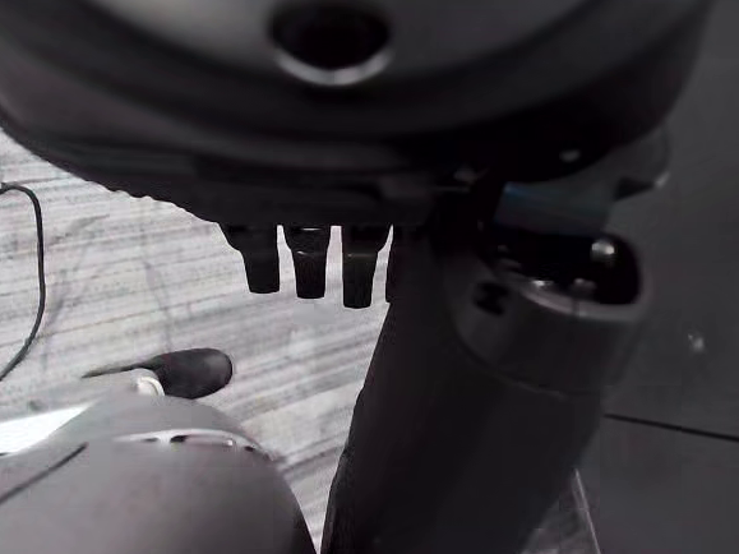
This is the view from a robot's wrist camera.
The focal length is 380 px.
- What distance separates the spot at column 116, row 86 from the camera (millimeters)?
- About 46 mm
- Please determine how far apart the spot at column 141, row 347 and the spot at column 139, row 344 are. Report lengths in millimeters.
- About 6 mm
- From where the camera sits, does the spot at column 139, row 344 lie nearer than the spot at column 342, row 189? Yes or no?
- No
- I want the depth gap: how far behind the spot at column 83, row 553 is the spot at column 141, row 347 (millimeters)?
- About 464 mm
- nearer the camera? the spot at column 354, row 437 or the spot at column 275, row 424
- The spot at column 354, row 437
